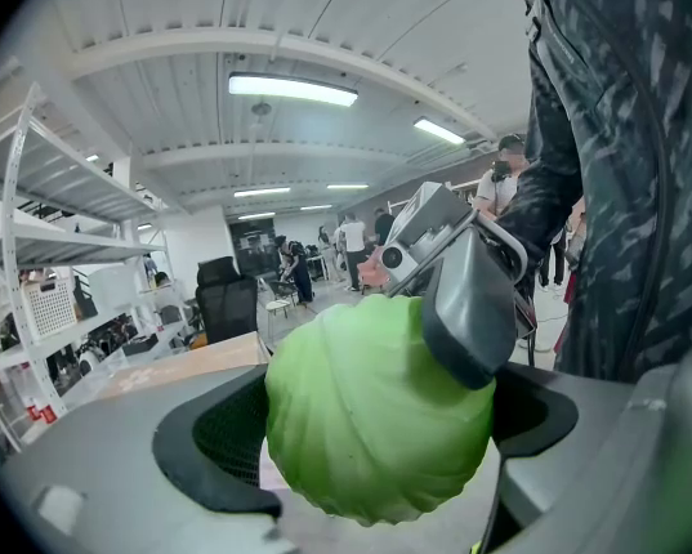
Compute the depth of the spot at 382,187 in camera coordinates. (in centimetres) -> Maybe 487.0 cm.
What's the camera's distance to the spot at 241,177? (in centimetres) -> Close to 391.0 cm.
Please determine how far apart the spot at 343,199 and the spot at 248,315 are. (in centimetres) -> Close to 454.8 cm.
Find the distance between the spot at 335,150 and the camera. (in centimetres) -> Depth: 334.1 cm.
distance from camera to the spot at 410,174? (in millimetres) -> About 4390 mm from the camera.
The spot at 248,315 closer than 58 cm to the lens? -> No.
